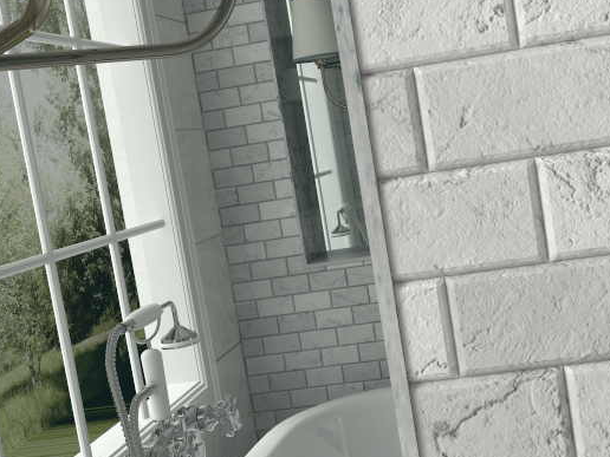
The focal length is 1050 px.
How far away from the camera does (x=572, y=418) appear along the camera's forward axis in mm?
656

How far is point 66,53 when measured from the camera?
2.91 feet

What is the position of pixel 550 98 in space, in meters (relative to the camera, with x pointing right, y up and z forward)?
(0.15, 0.08, 0.64)

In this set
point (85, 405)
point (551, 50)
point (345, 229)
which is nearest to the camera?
point (551, 50)

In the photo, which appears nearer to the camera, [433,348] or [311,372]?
[433,348]

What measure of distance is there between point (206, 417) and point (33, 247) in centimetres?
21

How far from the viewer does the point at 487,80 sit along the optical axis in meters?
0.64

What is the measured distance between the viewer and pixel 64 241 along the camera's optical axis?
91 cm

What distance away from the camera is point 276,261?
871mm

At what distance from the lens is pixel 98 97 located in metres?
0.89

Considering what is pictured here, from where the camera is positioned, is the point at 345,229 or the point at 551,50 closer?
the point at 551,50

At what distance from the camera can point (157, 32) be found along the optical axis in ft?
2.86

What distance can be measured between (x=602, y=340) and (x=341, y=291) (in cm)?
27

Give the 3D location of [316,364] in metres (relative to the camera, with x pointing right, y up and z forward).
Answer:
(0.01, -0.11, 0.87)

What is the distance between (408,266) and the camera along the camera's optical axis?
0.66m

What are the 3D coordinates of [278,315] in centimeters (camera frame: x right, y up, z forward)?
(-2, -7, 88)

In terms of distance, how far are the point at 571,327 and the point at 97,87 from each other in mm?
451

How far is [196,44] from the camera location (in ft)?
2.84

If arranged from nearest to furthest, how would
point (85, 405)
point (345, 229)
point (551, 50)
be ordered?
point (551, 50) → point (345, 229) → point (85, 405)

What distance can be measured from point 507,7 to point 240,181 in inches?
12.2

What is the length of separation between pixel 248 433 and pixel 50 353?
7.4 inches

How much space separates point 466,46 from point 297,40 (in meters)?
0.23
